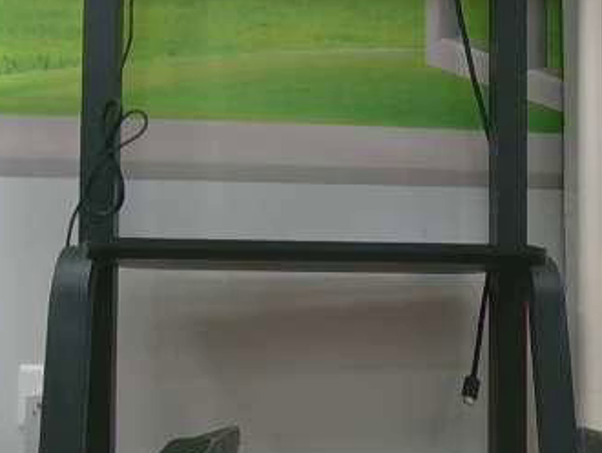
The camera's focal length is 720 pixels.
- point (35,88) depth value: 1030 millimetres
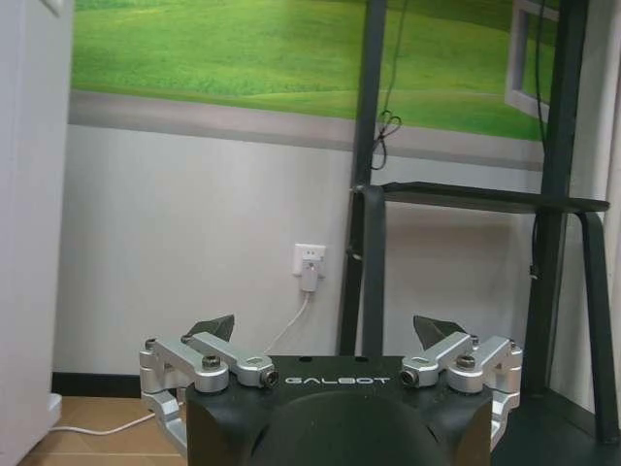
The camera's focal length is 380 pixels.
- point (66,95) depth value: 685 millimetres
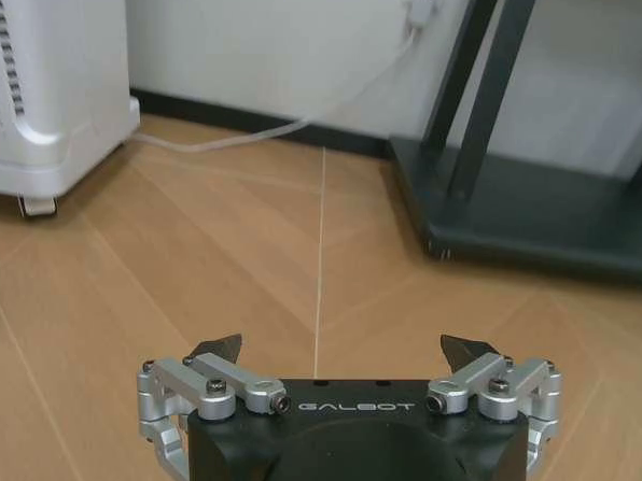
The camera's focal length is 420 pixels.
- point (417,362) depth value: 517 millimetres
